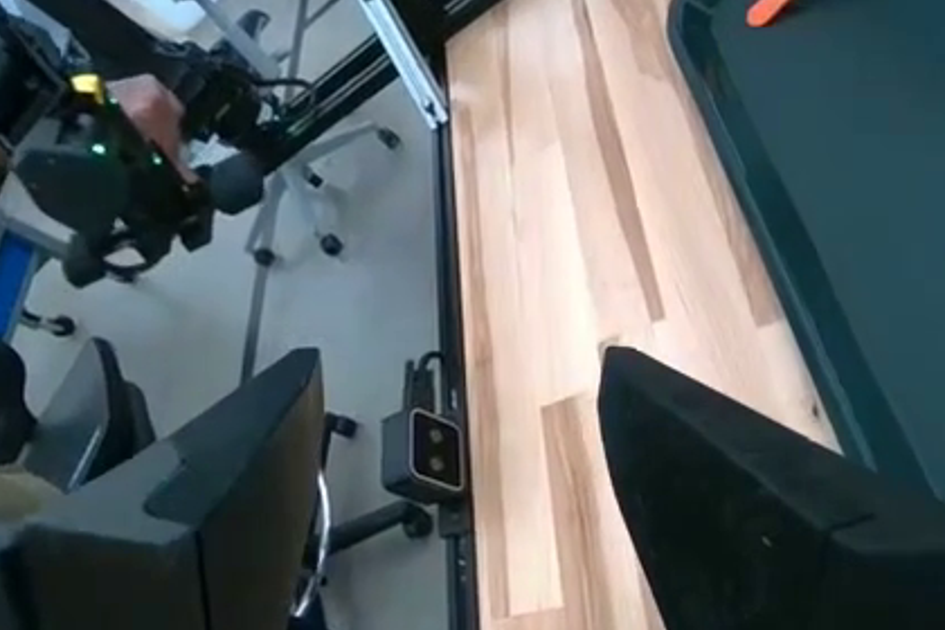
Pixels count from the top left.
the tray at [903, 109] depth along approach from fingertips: 287 millimetres.
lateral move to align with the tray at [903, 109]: Right 256 millimetres.
